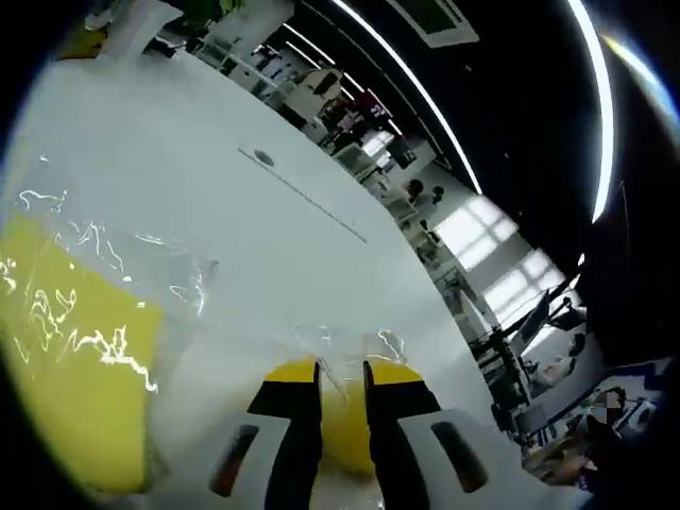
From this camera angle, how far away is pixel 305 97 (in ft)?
6.470

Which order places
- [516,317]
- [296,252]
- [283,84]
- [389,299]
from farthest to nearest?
[516,317], [283,84], [389,299], [296,252]

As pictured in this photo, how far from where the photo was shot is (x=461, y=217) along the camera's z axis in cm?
504.8

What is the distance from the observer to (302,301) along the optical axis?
184mm

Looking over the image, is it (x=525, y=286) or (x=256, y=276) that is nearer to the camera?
(x=256, y=276)

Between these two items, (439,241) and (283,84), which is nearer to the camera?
(283,84)

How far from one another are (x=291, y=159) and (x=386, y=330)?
37.1 cm

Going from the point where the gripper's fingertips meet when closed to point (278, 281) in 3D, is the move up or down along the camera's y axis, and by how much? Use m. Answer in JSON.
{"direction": "up", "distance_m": 0.029}

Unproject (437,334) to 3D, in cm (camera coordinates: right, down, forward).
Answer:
(19.0, 16.1, 41.0)

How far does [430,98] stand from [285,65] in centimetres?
335.4

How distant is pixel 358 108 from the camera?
2698 mm

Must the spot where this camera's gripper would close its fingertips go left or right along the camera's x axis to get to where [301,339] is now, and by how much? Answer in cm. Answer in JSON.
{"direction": "left", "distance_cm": 2.8}

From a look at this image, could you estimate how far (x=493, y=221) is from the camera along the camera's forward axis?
176.13 inches

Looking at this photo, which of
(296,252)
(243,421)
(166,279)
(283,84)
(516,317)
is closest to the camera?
(243,421)

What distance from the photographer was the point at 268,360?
12.0cm

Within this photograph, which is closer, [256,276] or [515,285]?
[256,276]

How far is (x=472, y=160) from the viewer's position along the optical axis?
13.536 feet

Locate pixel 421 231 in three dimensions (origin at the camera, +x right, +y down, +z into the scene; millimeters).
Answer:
(1449, -445, 4041)

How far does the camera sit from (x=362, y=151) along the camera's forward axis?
2.288 metres

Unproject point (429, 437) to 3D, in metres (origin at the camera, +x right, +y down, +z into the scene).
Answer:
(0.024, 0.051, 0.044)

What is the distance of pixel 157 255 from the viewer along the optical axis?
0.100m

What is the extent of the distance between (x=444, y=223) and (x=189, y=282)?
231.48 inches

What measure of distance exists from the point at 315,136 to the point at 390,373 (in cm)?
304.6

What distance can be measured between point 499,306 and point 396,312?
467.6 centimetres

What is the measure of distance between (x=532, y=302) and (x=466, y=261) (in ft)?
6.008

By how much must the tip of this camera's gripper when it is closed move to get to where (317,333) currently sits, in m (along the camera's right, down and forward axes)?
(-0.019, 0.012, 0.046)

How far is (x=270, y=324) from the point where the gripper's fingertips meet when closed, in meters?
0.050
